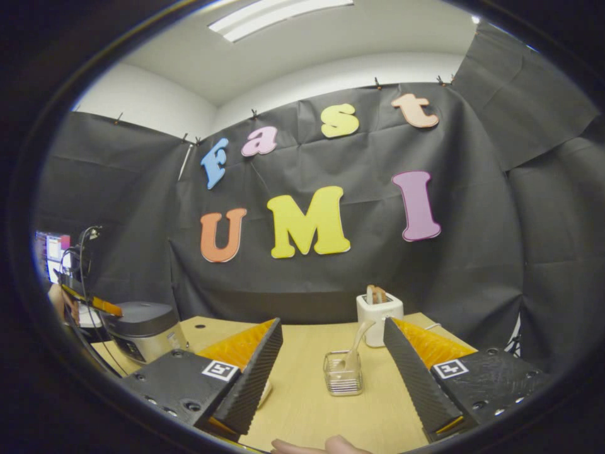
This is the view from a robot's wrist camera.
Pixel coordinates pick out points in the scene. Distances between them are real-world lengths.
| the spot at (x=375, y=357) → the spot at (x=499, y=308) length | 57.1 cm |
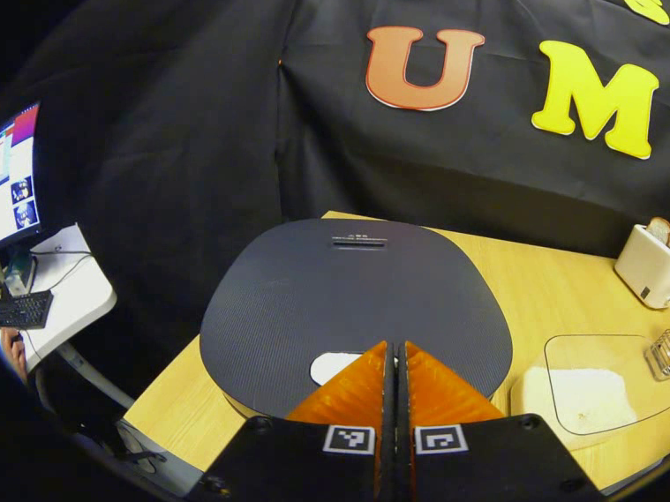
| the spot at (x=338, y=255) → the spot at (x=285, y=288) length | 5.6 cm |
